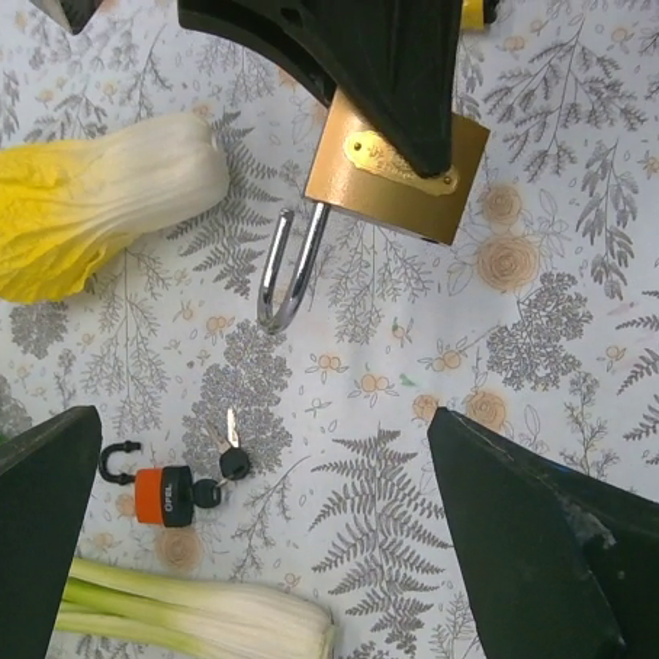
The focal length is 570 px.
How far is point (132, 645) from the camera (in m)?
0.453
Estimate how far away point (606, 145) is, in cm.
38.4
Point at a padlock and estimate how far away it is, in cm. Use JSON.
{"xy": [398, 174], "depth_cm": 22.6}
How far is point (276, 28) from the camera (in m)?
0.229
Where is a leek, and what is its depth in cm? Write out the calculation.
Location: (211, 617)
Opposite edges: (191, 656), (209, 581)
Apparent size = √((209 - 191)² + (656 - 581)²) = 77 px
Real size ≈ 5.3 cm
Depth = focal length × real size / apparent size = 570 × 5.3 / 77 = 39.2 cm
